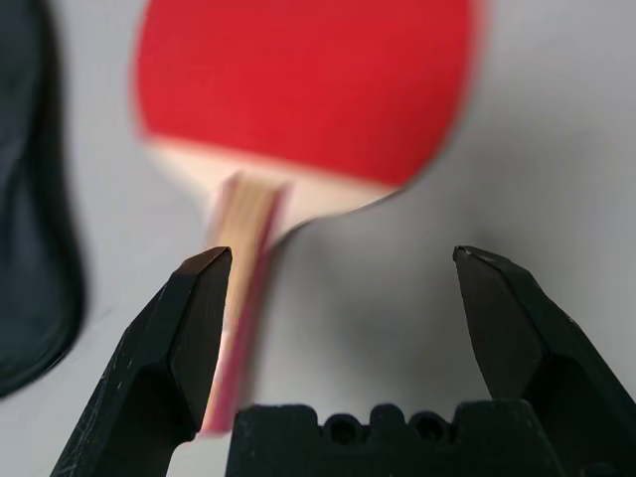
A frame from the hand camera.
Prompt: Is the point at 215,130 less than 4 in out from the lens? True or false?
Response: false

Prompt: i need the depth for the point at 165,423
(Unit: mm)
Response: 77 mm

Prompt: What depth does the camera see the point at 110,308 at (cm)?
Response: 18.4 cm

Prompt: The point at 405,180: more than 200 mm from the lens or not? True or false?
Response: false

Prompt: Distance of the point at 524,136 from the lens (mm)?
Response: 160 mm

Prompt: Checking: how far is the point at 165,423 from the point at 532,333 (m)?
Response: 0.077 m

